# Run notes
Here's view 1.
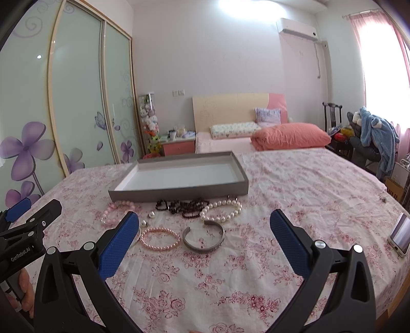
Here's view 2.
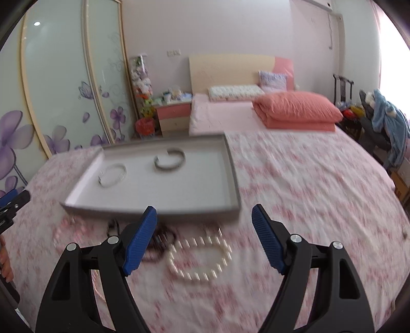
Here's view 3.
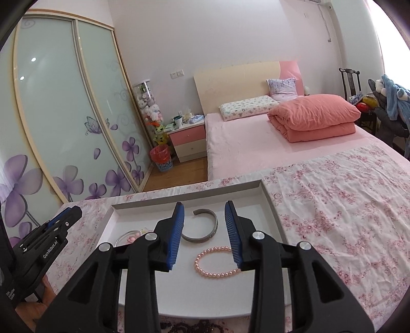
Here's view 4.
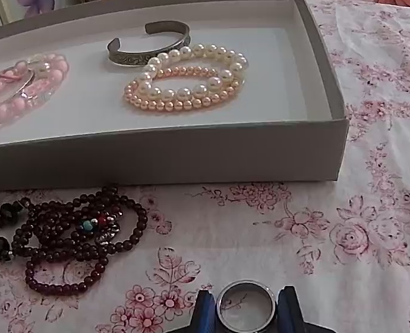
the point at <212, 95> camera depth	0.21 m.
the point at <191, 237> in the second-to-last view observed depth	0.23 m.
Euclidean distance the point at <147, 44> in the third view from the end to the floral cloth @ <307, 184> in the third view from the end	2.36 m.
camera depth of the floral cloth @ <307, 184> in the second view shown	0.24 m.
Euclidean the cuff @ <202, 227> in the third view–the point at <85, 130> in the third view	1.36 m.
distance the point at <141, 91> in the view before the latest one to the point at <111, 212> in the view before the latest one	1.89 m.
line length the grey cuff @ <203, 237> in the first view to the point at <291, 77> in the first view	2.85 m.
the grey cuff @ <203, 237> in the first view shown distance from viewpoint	0.23 m.
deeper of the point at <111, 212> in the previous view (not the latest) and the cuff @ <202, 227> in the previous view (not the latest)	The point at <111, 212> in the previous view (not the latest).
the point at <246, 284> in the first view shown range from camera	0.15 m.
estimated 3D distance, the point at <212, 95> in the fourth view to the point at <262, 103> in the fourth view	0.03 m.
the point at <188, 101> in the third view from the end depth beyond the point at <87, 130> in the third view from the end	0.68 m.
